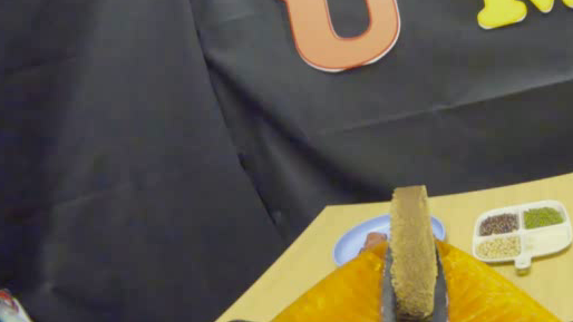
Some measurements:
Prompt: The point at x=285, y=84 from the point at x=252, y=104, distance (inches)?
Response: 4.3 in

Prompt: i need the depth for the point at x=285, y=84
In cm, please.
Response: 88.3 cm

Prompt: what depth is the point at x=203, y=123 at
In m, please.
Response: 0.920 m

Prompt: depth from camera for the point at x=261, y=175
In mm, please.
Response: 1009 mm

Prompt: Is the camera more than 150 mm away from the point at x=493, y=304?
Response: no

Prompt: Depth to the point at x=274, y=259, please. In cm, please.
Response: 102.9 cm

